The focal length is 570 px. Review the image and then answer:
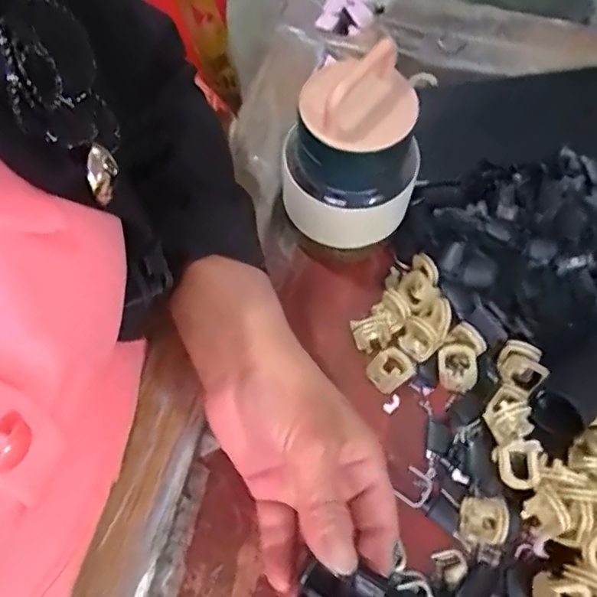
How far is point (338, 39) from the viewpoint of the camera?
0.44m

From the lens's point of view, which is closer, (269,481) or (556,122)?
(269,481)

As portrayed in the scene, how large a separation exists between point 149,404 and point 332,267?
0.14 metres

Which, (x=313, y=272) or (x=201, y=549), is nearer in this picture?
(x=201, y=549)

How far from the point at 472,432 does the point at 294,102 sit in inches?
9.81

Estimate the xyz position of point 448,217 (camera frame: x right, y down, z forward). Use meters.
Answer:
(0.096, -0.051, 0.365)

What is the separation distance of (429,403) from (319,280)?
4.07 inches

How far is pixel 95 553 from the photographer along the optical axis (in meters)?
0.29

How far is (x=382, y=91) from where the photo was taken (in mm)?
290

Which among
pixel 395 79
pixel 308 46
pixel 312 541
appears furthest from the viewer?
pixel 308 46

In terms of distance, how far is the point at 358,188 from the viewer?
0.32 metres

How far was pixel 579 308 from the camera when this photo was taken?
33.3 cm

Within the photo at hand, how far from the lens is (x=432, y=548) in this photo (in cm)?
30.2

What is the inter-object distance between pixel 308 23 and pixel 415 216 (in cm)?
18.7

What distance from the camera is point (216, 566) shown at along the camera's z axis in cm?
29.9

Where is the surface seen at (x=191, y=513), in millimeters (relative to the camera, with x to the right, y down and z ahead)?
(-58, 116, 309)

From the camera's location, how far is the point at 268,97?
0.41 meters

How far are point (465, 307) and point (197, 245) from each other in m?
0.16

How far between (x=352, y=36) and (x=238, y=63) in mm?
328

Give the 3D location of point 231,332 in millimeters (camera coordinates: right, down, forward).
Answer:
(-32, 16, 270)

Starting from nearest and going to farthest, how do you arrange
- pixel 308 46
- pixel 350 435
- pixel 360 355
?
pixel 350 435 < pixel 360 355 < pixel 308 46

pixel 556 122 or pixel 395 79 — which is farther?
pixel 556 122

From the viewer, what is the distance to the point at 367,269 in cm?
37.1
